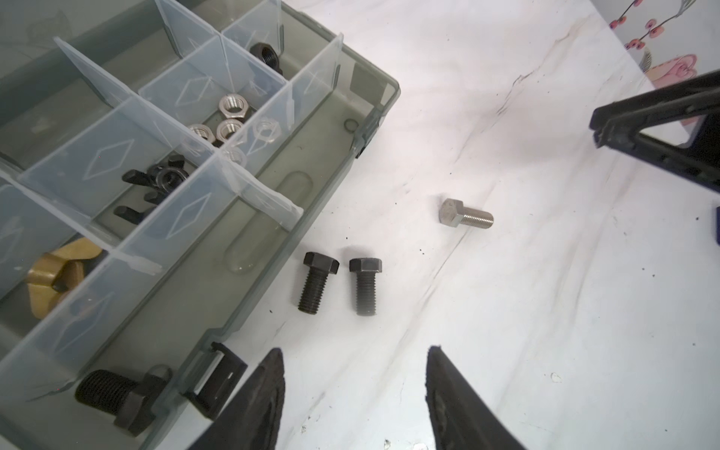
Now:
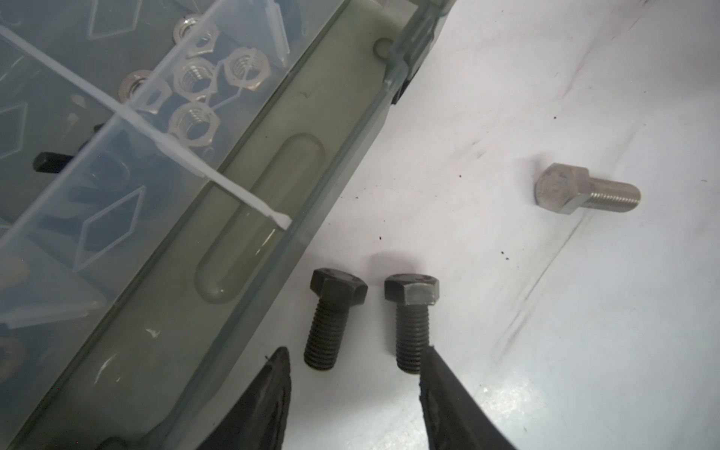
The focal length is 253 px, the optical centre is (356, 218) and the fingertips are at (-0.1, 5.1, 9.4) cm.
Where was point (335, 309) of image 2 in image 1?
[320, 274]
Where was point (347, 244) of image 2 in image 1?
[326, 241]
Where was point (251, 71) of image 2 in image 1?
[268, 131]
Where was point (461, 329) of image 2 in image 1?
[396, 295]
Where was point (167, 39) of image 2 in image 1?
[212, 107]
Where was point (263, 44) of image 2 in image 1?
[279, 118]
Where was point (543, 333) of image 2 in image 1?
[444, 299]
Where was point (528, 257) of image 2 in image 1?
[435, 253]
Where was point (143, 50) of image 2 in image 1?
[193, 112]
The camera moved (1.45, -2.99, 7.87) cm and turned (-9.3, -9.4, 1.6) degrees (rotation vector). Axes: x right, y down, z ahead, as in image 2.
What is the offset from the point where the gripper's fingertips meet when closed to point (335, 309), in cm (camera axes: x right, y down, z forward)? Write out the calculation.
Same point in image 1: (320, 274)
Lens distortion: small
Corrected for the turn = (320, 274) rotated by (9.3, 9.4, -1.6) degrees = (363, 232)
Parallax in y = 232 - 309 = -77 px
Pixels from centre = 232 - 218 = 14 px
Depth = (focal length * move down - pixels from centre * move ahead) / parallax = (253 * (-2.99) - 14 * 7.87) / (-77) = (-756.47 - 110.18) / (-77) = -866.65 / (-77) = 11.3 cm
Right of the camera ~ -0.9 cm
Down from the camera ~ 3.8 cm
Offset = (right, down, depth) - fingertips = (-0.9, 3.8, 11.3) - (-0.1, 5.1, 9.4) = (-0.8, -1.3, 1.9) cm
Is that point where the fingertips would close? no
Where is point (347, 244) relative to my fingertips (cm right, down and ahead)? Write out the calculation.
Same point in image 1: (326, 241)
Lens distortion: small
Corrected for the turn = (326, 241) rotated by (9.3, 9.4, -1.6) degrees = (368, 200)
Parallax in y = 200 - 244 = -44 px
Pixels from centre = 200 - 218 = -18 px
Depth = (focal length * move down - pixels from centre * move ahead) / parallax = (253 * (-2.99) - (-18) * 7.87) / (-44) = (-756.47 - (-141.66)) / (-44) = -614.81 / (-44) = 14.0 cm
Right of the camera = (x - centre x) * depth / focal length = (347 - 356) * 14.0 / 253 = -0.5 cm
Down from the camera = (y - centre y) * depth / focal length = (244 - 218) * 14.0 / 253 = 1.4 cm
Offset = (right, down, depth) - fingertips = (-0.5, 1.4, 14.0) - (-0.1, 5.1, 9.4) = (-0.4, -3.7, 4.6) cm
Is that point where the fingertips would close? no
